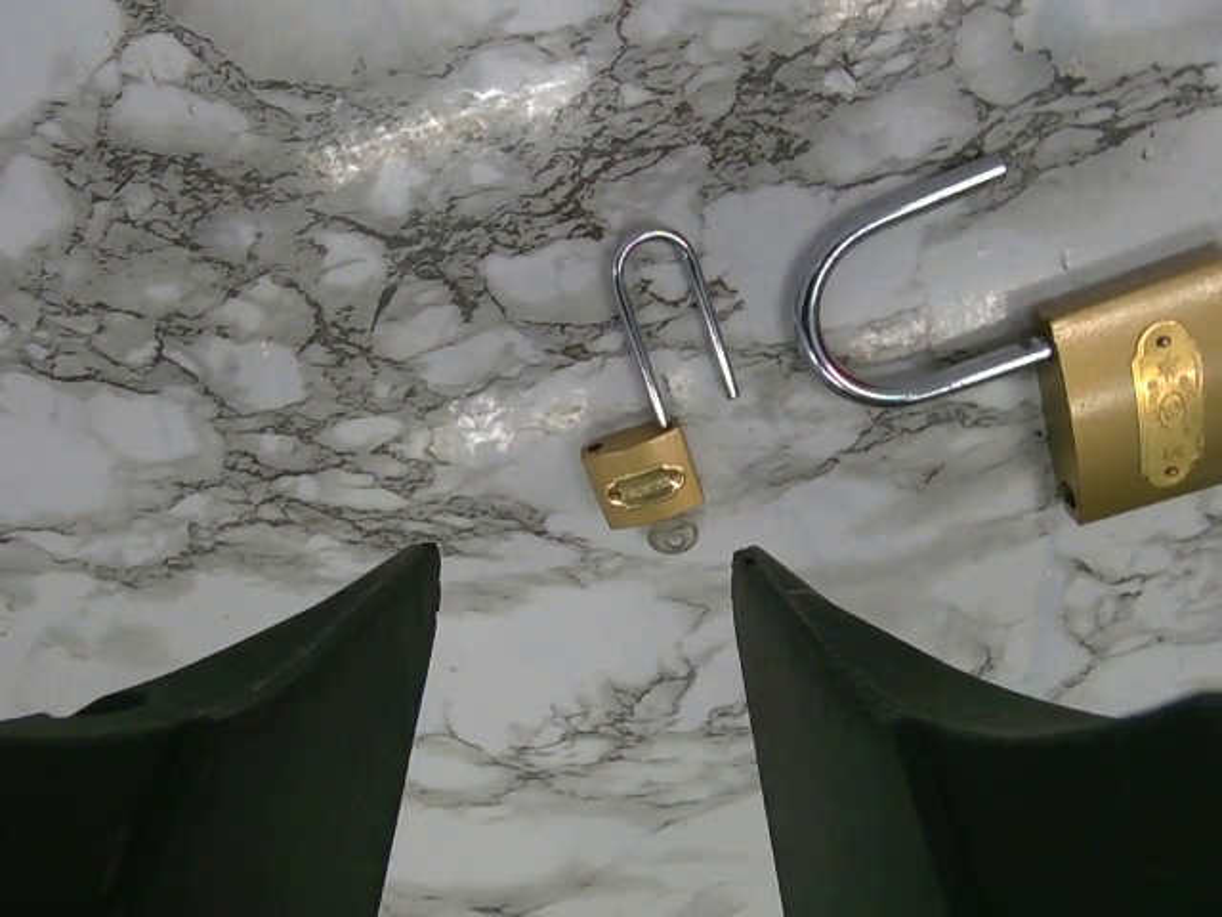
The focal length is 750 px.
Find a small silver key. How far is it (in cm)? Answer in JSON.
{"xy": [673, 541], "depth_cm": 23.8}
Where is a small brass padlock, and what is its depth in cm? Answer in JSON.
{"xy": [644, 476], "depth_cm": 21.4}
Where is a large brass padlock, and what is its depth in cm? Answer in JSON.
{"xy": [1146, 405], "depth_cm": 19.3}
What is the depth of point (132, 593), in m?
0.255
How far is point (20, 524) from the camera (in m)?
0.243
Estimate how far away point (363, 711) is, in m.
0.106
